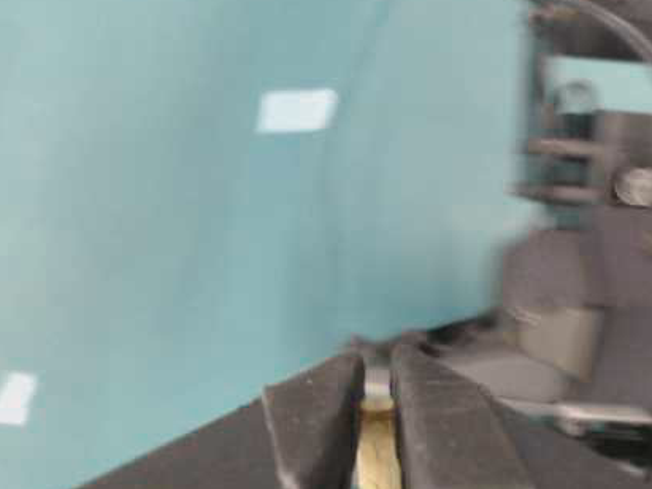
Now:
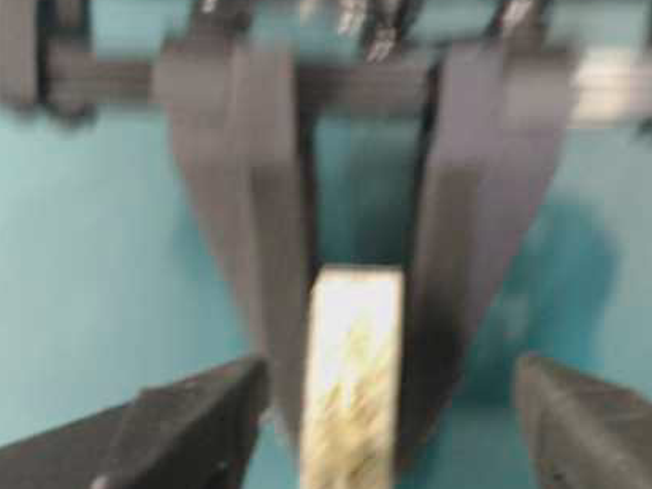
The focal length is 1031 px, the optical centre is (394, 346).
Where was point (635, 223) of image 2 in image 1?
out of view
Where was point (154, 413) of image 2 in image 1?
on the gripper
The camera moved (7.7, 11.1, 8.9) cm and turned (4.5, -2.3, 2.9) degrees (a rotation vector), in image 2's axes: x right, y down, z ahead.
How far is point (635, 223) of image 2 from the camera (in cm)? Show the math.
Match in image 1: out of view, so can't triangulate
Depth ≈ 26.8 cm
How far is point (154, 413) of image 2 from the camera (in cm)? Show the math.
Match in image 1: it moves with the camera, so can't triangulate
Depth ≈ 11.7 cm
